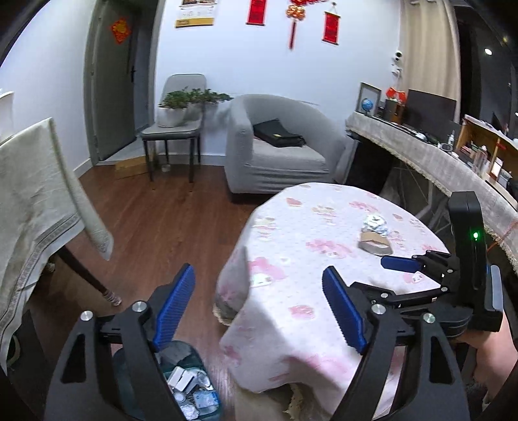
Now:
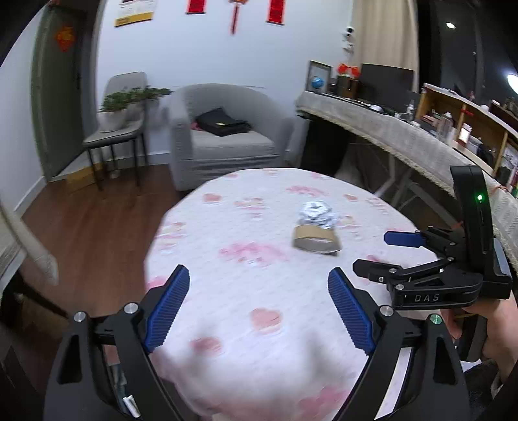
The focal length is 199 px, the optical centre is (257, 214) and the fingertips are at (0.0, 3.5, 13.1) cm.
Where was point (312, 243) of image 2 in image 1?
[372, 246]
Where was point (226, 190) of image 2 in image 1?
[303, 197]
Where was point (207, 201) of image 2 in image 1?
[290, 204]
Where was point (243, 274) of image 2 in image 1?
[325, 262]
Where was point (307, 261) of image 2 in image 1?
[368, 259]
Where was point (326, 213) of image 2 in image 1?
[383, 225]
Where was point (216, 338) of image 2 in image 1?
[309, 306]
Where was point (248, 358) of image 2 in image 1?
[331, 322]
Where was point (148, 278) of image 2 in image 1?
[250, 258]
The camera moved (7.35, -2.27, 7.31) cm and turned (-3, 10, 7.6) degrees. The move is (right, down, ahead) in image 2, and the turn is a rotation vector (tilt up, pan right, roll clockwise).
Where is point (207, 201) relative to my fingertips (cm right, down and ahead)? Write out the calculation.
Same point in image 1: (290, 204)
Lens distortion: small
Without the rotation = (290, 204) rotated by (3, -10, -7.6) degrees = (253, 192)
Parallax in x = 253 - 207 = 46 px
Pixels from centre = 253 - 257 = -4 px
Depth = (focal length * move right - pixels from centre * move ahead) / parallax = (199 * 7.35 - (-4) * 7.31) / 46 = (1462.65 - (-29.24)) / 46 = 1491.89 / 46 = 32.4 cm
Right of the camera ≈ -8.4 cm
Down from the camera ≈ -2.2 cm
Offset = (right, down, depth) - fingertips = (-8.4, -2.2, 32.4) - (0.0, 3.5, 13.1) = (-8.4, -5.7, 19.3) cm
Is that point where the fingertips would close? no
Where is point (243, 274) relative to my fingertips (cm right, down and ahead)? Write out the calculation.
Same point in image 1: (325, 262)
Lens distortion: too large to triangulate
Depth ≈ 21.7 cm
Right of the camera ≈ -1.5 cm
Down from the camera ≈ 6.8 cm
Offset = (right, down, depth) - fingertips = (-1.5, 6.8, 21.7) - (0.0, 3.5, 13.1) = (-1.5, 3.3, 8.6) cm
Is that point where the fingertips would close? no
